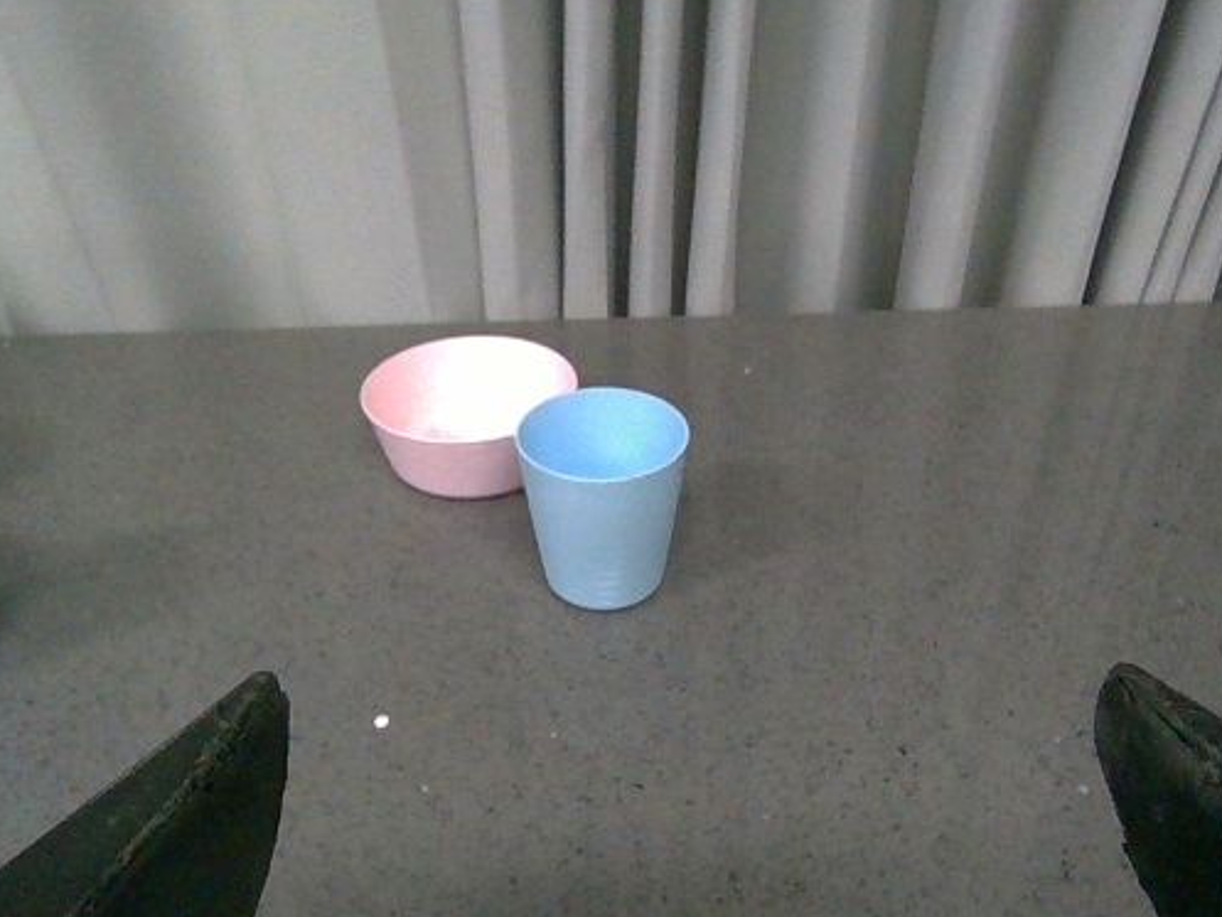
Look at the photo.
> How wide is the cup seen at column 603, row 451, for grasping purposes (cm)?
6.3 centimetres
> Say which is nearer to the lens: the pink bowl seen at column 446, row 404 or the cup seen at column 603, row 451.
the cup
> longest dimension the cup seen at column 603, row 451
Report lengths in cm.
10.2 centimetres
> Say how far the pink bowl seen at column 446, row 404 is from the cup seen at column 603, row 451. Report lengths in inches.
5.9 inches
